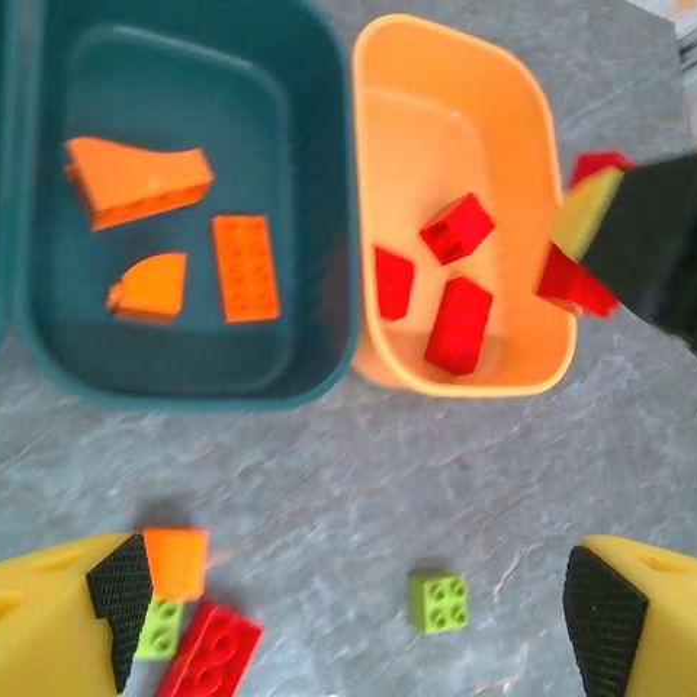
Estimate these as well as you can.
Centering the claw on the teal tray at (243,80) means moving it 76 mm left and 69 mm up.
The left/right displacement of the orange curved brick at (148,291) relative to the tool tip is 107 mm left.
Only counting the approach direction, the orange curved brick at (148,291) is forward of the fingertip plane by 204 mm.
